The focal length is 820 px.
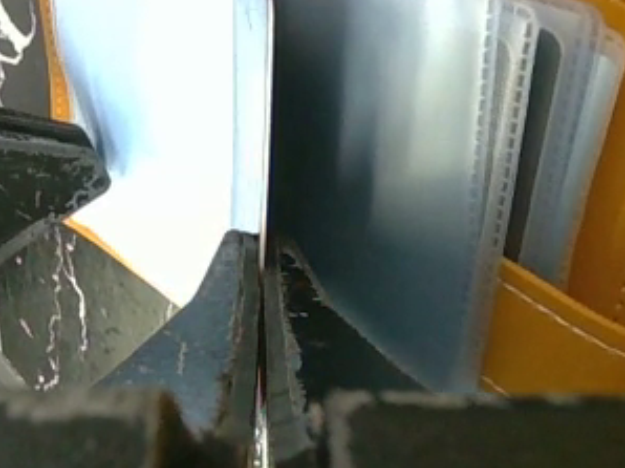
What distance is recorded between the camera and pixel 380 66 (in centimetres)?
12.6

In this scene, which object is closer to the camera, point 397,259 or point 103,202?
point 397,259

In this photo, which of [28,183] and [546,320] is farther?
[28,183]

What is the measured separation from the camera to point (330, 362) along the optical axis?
9.0 centimetres

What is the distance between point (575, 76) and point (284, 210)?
0.061 meters

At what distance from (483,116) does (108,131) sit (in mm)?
109

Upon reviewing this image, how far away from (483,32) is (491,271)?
36mm

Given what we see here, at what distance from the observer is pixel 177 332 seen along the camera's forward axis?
98mm

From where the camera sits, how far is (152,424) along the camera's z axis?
0.124 ft

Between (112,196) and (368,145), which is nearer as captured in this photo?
(368,145)

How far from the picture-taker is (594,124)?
0.370 ft

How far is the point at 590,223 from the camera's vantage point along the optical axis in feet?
0.404

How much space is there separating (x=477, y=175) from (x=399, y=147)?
14mm

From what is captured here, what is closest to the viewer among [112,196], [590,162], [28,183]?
[590,162]

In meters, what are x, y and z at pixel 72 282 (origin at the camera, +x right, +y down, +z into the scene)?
(-0.072, 0.014, 0.247)

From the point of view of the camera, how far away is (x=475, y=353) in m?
0.134

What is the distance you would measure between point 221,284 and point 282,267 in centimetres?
1.2

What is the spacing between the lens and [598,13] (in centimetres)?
10.9

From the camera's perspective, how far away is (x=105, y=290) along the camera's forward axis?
0.770 ft

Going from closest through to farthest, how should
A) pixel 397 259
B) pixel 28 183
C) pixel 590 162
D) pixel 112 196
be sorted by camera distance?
1. pixel 590 162
2. pixel 397 259
3. pixel 28 183
4. pixel 112 196

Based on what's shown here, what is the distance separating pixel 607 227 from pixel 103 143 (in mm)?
124

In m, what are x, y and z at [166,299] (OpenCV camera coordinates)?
(-0.038, 0.016, 0.213)

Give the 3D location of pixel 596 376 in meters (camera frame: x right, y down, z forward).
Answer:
(0.040, 0.020, 0.120)
